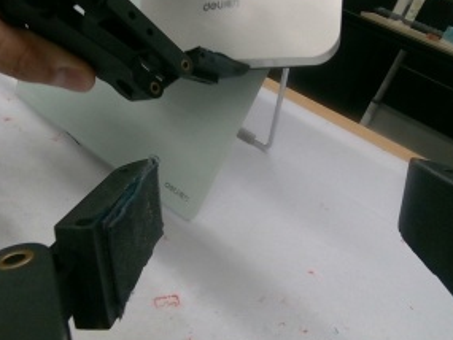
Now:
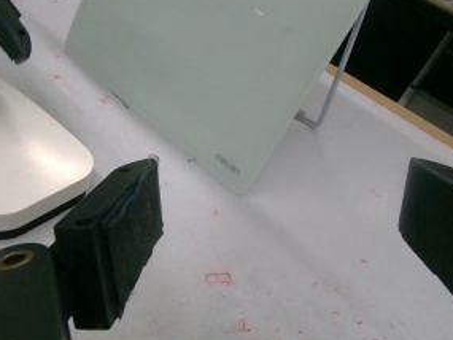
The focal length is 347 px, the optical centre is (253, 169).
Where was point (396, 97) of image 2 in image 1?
[360, 112]
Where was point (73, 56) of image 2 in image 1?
[25, 98]
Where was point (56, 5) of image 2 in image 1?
hidden
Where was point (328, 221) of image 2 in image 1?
[276, 237]
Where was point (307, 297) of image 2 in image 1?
[254, 312]
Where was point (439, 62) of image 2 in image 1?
[397, 77]
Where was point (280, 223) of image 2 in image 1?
[229, 243]
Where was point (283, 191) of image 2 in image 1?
[233, 212]
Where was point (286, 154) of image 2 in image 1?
[237, 177]
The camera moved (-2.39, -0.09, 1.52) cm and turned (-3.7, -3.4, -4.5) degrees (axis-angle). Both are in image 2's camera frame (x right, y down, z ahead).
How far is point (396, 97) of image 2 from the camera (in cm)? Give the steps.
Match in image 1: (360, 112)
Lens distortion: small
Without the rotation = (360, 112) rotated by (3.7, 3.4, 4.5) degrees = (390, 97)
Disparity in x = 390 - 396 = -6 px, too small to triangulate
Estimated depth ≈ 169.4 cm
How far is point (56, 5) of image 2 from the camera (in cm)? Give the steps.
Match in image 1: hidden, so can't triangulate
Estimated depth ≈ 36.4 cm
